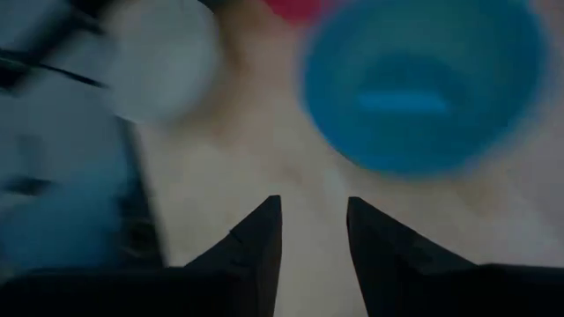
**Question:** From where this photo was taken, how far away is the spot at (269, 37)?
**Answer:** about 15.0 inches

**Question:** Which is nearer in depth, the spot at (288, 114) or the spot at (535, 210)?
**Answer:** the spot at (535, 210)

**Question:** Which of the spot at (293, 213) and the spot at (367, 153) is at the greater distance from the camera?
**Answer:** the spot at (293, 213)

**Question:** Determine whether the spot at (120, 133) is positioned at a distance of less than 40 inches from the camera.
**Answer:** yes

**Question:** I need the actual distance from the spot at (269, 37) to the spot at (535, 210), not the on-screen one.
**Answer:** about 13.5 inches

